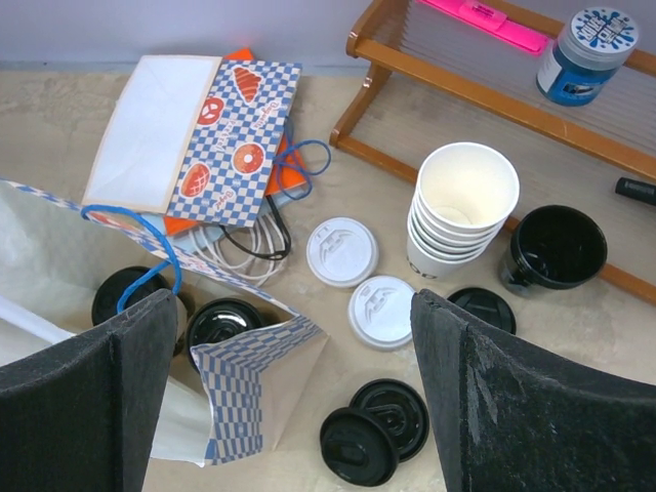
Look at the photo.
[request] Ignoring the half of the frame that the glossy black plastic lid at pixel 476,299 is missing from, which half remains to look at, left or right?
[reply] Right.
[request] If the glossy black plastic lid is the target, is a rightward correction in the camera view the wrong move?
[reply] No.
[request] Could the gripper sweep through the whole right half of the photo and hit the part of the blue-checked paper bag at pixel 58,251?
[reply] No.
